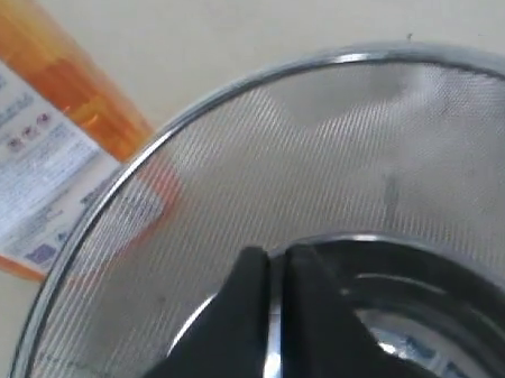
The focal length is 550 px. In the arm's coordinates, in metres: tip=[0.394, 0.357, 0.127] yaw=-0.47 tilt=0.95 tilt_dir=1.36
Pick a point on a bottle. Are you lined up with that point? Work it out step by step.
Bottle: pixel (27, 127)
Spot straight below the gripper: (378, 376)
Gap right in the picture ≈ -0.098 m
Gap up in the picture ≈ 0.070 m
Picture right, in the arm's axes = (cos(yaw), sin(yaw)) = (cos(-0.47), sin(-0.47)) = (0.892, -0.453)
Picture up, in the arm's axes = (-sin(yaw), cos(yaw)) = (0.453, 0.892)
Move = gap right * picture right + gap up * picture up = -0.098 * (0.892, -0.453) + 0.070 * (0.453, 0.892) = (-0.056, 0.107) m
New position = tip + move = (0.394, 0.357) + (-0.056, 0.107) = (0.338, 0.464) m
Distance to move = sqrt((-0.056)^2 + 0.107^2) = 0.121 m
Lined up (within 0.02 m)? 0.121 >= 0.02, so no
